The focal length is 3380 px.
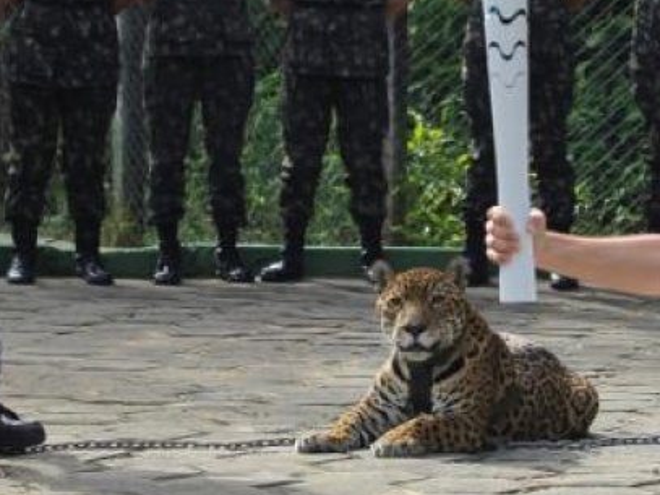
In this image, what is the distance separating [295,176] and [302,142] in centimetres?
17

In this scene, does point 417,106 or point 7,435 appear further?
point 417,106

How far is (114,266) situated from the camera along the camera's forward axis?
16.3 meters

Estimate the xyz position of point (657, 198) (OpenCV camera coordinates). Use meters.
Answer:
(1.49, -0.22, 15.28)

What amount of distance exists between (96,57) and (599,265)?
819cm

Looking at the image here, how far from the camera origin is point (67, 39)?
15.0 metres

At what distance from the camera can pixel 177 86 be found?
15.5 m

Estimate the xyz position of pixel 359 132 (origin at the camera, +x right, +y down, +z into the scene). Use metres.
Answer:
(0.13, -0.53, 15.53)

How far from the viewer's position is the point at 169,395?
11395mm

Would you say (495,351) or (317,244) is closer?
(495,351)

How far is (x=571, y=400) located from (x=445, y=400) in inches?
16.8

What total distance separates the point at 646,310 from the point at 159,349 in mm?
2630

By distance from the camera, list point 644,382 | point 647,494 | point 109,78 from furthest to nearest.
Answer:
point 109,78 → point 644,382 → point 647,494

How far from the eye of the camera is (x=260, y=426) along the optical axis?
10.5 m

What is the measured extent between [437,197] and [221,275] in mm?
1534

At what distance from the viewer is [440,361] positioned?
9998mm

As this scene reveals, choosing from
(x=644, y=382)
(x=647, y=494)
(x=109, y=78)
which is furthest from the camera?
(x=109, y=78)

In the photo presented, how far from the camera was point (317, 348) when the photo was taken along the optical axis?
13001mm

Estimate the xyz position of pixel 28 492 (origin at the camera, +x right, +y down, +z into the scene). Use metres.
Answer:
(-0.78, 0.64, 8.85)

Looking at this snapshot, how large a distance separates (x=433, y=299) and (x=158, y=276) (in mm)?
5785

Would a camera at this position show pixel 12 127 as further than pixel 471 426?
Yes

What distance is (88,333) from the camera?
13471 mm

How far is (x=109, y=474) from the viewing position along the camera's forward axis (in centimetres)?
920
